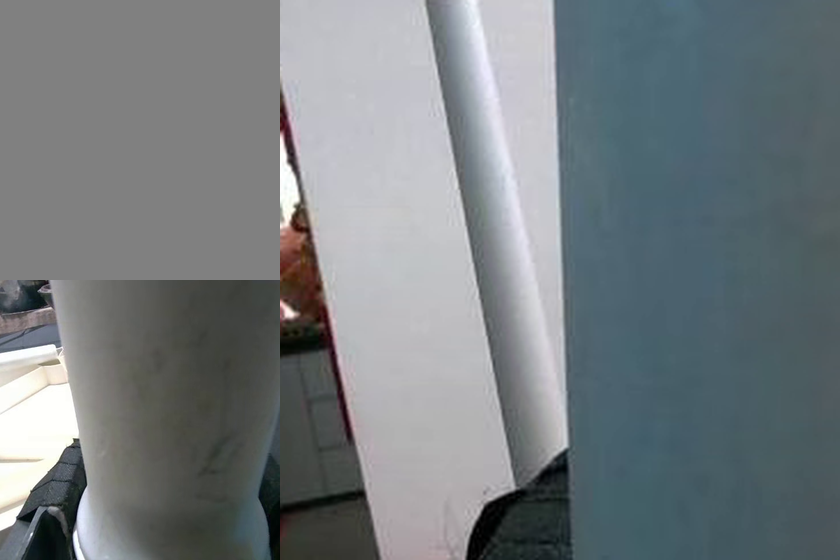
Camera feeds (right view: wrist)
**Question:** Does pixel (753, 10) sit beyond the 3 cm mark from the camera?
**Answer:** yes

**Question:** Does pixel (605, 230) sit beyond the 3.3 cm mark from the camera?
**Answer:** yes

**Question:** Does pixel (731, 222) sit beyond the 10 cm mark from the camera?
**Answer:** no

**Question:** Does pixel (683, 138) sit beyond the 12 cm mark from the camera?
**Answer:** no

